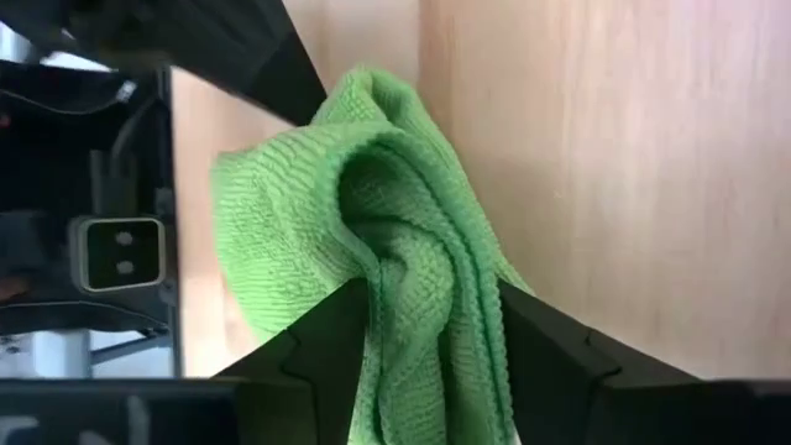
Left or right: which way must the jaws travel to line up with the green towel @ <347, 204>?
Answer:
left
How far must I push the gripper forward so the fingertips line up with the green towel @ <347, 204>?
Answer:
17 mm
